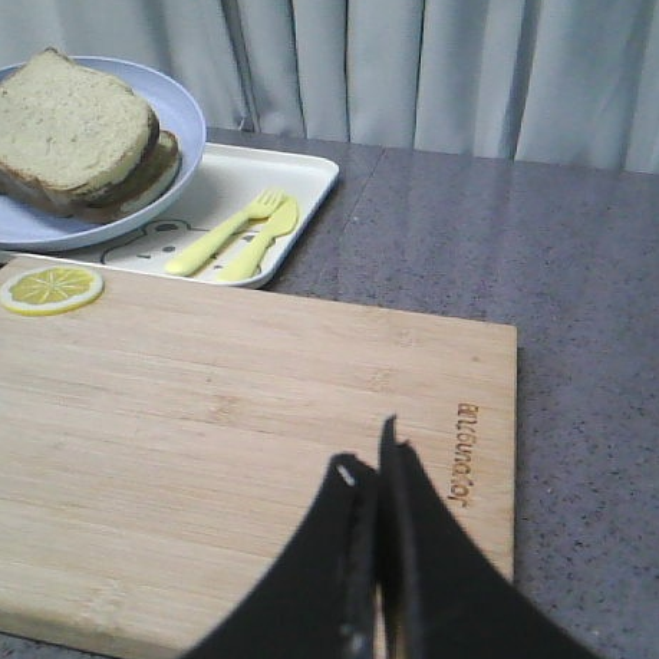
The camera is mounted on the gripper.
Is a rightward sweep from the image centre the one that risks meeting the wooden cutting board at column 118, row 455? no
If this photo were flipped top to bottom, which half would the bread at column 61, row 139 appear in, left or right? left
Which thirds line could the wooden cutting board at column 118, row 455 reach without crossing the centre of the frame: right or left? left
